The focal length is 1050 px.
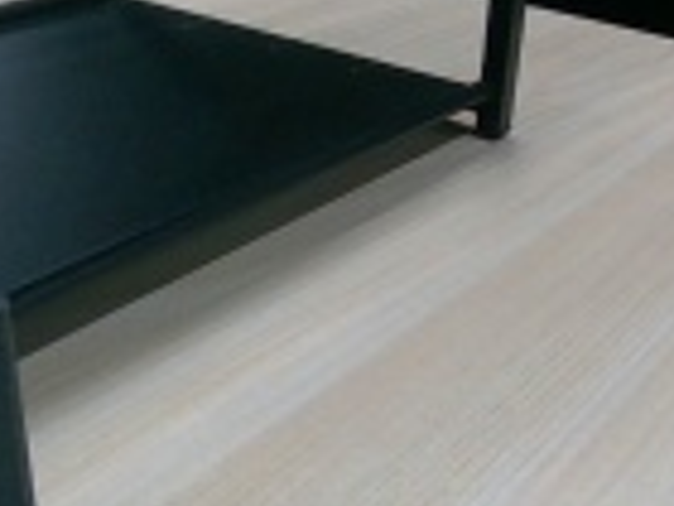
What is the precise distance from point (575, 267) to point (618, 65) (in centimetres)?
19.6

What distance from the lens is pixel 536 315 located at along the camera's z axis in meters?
0.256

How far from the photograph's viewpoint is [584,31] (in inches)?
19.60

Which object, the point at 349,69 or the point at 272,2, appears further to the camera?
the point at 272,2

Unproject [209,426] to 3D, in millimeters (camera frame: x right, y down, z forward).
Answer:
(-25, 35, 216)

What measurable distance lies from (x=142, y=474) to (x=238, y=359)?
4.2 centimetres

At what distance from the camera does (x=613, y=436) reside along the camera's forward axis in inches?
8.38

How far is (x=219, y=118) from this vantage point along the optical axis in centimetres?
34.3

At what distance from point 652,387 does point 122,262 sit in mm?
124

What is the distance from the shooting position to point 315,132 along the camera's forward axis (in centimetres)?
33.4

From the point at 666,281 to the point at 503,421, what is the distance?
3.23 inches

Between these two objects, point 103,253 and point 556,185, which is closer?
point 103,253

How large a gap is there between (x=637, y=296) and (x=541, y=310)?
0.028 meters

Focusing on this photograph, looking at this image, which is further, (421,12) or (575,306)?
(421,12)

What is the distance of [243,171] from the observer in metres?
0.308

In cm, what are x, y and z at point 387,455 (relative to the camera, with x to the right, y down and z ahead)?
(1.1, 4.0, 20.7)

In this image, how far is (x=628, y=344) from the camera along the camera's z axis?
0.245m

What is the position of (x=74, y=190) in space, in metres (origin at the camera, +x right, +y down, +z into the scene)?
(-0.070, -0.017, 0.293)

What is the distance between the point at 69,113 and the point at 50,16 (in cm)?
11.3

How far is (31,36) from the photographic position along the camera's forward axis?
0.418 metres

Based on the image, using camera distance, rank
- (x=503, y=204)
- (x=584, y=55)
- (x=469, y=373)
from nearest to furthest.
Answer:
1. (x=469, y=373)
2. (x=503, y=204)
3. (x=584, y=55)

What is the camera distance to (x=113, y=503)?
0.195 metres

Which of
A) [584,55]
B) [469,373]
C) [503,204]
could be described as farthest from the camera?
[584,55]
